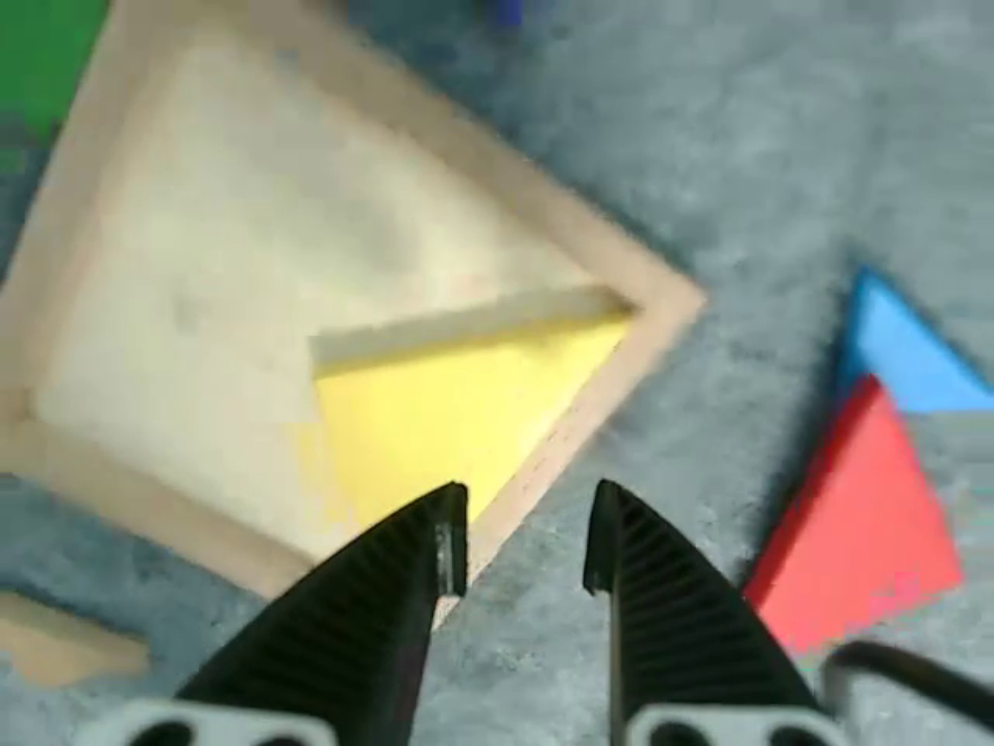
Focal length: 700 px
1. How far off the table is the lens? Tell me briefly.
The camera is at 14.7 cm.
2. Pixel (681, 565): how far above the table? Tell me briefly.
Its height is 6.3 cm.
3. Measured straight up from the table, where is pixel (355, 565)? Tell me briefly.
It's 6.8 cm up.
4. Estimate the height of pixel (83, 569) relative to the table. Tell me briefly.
It's 0.0 cm up.
